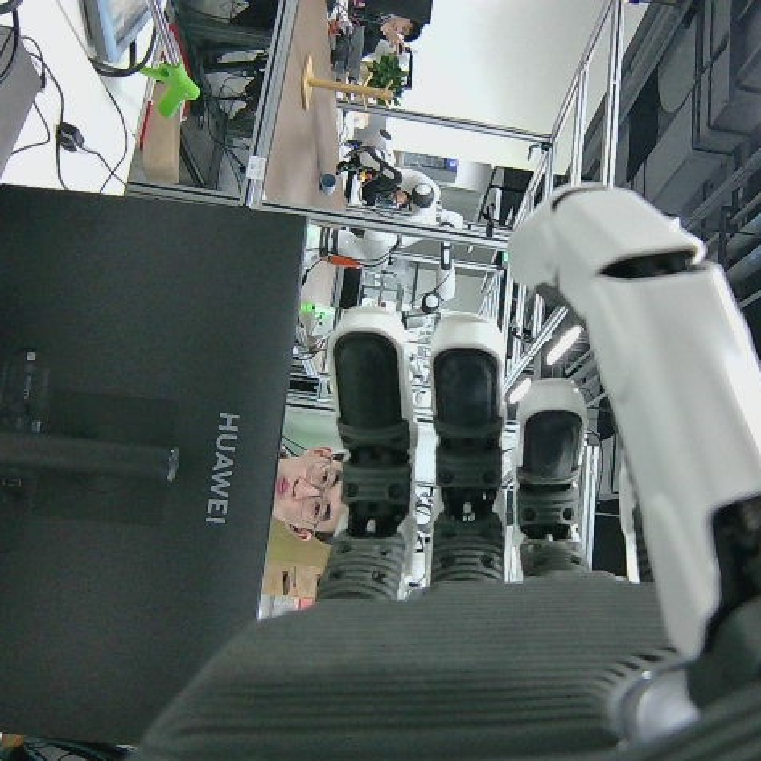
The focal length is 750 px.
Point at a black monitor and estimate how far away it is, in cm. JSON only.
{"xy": [156, 306], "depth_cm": 74.7}
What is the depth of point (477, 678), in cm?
15.5
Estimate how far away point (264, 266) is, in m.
0.764
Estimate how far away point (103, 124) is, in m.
1.212
